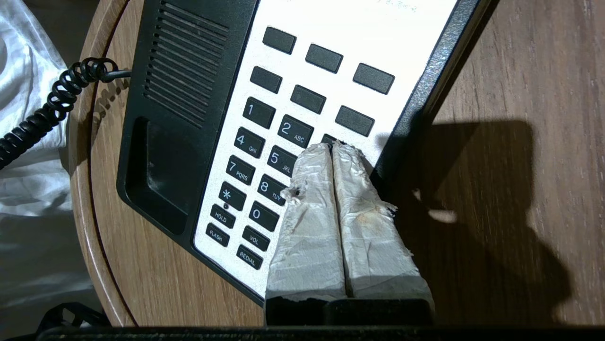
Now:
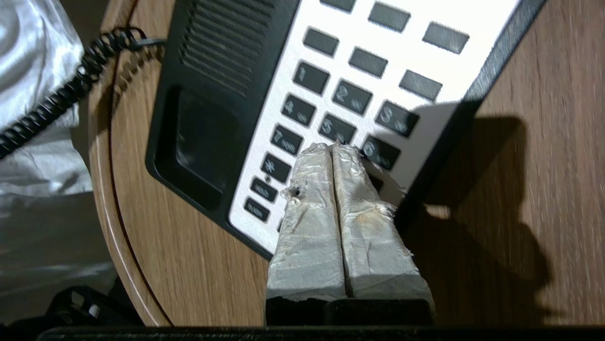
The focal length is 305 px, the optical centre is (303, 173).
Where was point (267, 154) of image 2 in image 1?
[224, 183]
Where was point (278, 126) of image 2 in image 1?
[232, 157]
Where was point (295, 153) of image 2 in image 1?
[249, 181]
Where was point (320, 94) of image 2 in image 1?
[268, 127]
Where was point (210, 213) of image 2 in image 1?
[176, 237]
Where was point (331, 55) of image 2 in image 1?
[275, 92]
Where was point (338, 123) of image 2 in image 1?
[284, 155]
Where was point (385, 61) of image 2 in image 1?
[324, 98]
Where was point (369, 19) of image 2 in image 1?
[307, 60]
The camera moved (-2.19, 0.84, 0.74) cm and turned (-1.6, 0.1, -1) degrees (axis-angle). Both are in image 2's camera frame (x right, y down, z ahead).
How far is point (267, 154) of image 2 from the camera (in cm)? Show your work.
Same point in image 1: (224, 183)
Lens distortion: small
With the camera's turn undone = (224, 183) rotated by (1.6, -0.1, 1) degrees = (223, 173)
Parallax in x = 223 - 267 = -44 px
Pixels from centre = 223 - 303 = -80 px
Depth = (focal length · move right - pixels from centre · move ahead) / parallax = (305 · (-2.19) - (-80) · 0.74) / (-44) = (-667.95 - (-59.2)) / (-44) = -608.75 / (-44) = 13.8 cm
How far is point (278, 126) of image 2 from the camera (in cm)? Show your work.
Same point in image 1: (232, 157)
Lens distortion: small
With the camera's turn undone = (232, 157) rotated by (1.6, -0.1, 1) degrees = (232, 147)
Parallax in x = 232 - 278 = -46 px
Pixels from centre = 232 - 303 = -71 px
Depth = (focal length · move right - pixels from centre · move ahead) / parallax = (305 · (-2.19) - (-71) · 0.74) / (-46) = (-667.95 - (-52.54)) / (-46) = -615.41 / (-46) = 13.4 cm
